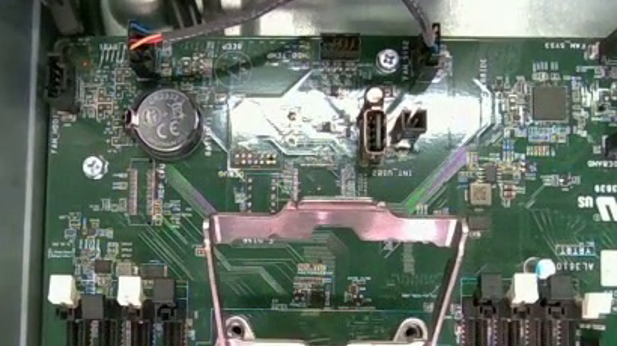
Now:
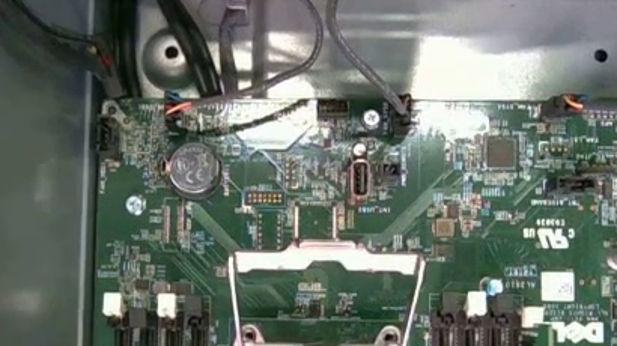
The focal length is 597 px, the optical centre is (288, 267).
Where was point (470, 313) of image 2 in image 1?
[516, 301]
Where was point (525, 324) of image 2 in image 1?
[588, 314]
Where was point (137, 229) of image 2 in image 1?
[97, 198]
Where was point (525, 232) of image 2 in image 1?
[581, 201]
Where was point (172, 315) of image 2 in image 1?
[137, 303]
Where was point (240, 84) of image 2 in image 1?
[226, 24]
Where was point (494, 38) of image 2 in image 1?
out of view
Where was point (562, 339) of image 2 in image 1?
out of view
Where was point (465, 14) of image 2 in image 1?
out of view
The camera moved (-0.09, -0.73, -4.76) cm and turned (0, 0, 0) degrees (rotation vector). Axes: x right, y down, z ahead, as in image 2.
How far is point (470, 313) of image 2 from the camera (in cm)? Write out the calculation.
Same point in image 1: (516, 301)
Lens distortion: small
Without the rotation = (516, 301) rotated by (0, 0, 0) degrees = (516, 301)
Disparity in x = 516 - 470 = 46 px
Pixels from centre = 516 - 288 = 228 px
Depth = (focal length × move right - pixels from centre × move ahead) / disparity = (597 × (-0.09) - 228 × (-4.76)) / 46 = (-53.73 - (-1085.28)) / 46 = 1031.55 / 46 = 22.4 cm
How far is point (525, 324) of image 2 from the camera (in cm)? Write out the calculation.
Same point in image 1: (588, 314)
Lens distortion: small
Without the rotation = (588, 314) rotated by (0, 0, 0) degrees = (588, 314)
Disparity in x = 588 - 525 = 63 px
Pixels from centre = 588 - 288 = 300 px
Depth = (focal length × move right - pixels from centre × move ahead) / disparity = (597 × (-0.09) - 300 × (-4.76)) / 63 = (-53.73 - (-1428)) / 63 = 1374.27 / 63 = 21.8 cm
